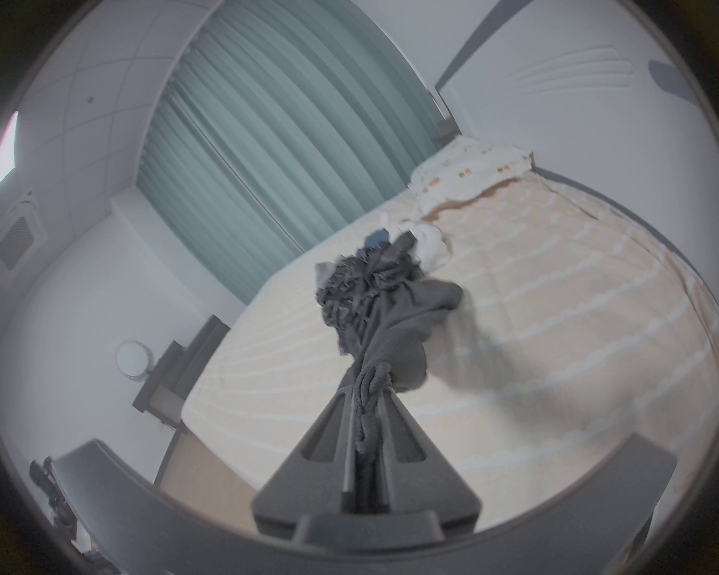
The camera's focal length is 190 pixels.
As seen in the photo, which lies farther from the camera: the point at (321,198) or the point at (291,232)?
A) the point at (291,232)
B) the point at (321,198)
A) the point at (291,232)
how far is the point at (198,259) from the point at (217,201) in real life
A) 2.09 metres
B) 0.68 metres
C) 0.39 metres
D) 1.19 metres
D) 1.19 metres
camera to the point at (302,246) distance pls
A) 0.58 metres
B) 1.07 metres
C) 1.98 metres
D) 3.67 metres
C) 1.98 metres
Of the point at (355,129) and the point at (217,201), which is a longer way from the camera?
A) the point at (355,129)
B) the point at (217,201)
B) the point at (217,201)
